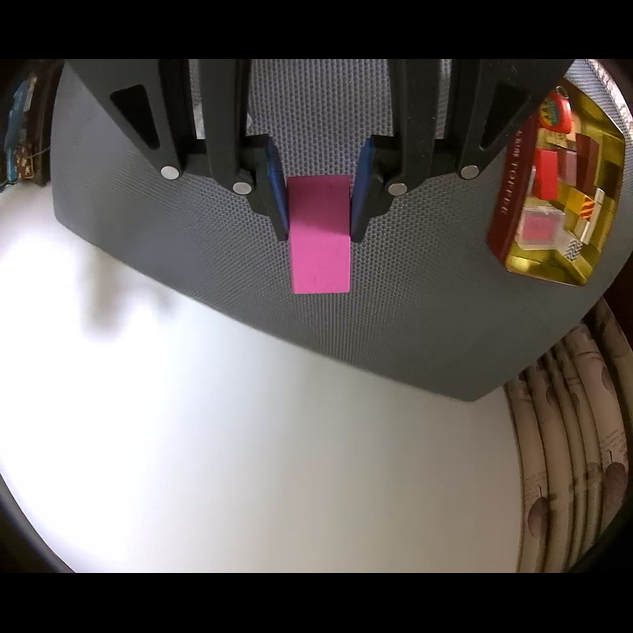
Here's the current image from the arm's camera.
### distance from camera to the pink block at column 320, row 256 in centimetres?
12.0

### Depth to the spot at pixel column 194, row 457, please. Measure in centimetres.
26.4

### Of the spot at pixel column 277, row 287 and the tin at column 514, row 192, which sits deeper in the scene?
spot at pixel column 277, row 287

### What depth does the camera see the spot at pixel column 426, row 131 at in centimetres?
5.0

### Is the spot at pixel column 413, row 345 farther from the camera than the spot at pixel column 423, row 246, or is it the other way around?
spot at pixel column 413, row 345

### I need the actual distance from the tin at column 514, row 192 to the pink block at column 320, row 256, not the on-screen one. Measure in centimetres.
21.2

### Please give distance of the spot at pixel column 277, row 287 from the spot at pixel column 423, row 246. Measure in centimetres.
18.9

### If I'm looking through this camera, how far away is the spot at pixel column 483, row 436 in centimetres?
45.7

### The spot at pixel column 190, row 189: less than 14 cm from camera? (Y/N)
N

